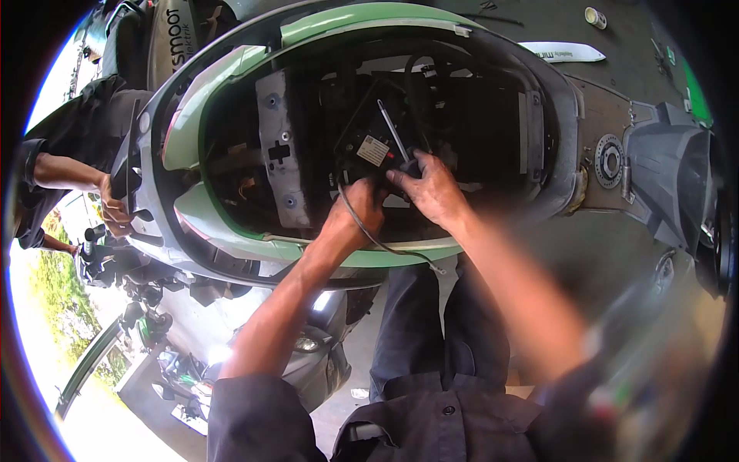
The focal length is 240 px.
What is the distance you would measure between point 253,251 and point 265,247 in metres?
0.030

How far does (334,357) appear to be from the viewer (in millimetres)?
859

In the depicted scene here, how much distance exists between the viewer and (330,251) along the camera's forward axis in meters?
0.267

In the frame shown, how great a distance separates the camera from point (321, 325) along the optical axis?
0.907m

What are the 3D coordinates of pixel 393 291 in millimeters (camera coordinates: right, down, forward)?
(59, 143, 654)

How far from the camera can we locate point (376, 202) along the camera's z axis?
0.310m

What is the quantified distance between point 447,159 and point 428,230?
0.616 feet

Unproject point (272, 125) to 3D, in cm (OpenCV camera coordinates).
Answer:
(-12.4, -14.4, 25.1)

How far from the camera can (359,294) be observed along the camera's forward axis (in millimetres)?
1230

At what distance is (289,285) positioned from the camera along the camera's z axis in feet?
0.831

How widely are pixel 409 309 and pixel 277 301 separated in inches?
14.80

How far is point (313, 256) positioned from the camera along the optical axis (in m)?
0.267

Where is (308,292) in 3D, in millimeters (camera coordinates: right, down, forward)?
(-72, 59, 257)

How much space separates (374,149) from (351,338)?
1.693m

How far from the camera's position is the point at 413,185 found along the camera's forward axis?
0.968ft

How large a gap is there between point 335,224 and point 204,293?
31.82 inches

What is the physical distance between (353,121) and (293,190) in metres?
0.140

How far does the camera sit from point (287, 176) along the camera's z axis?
0.282 m
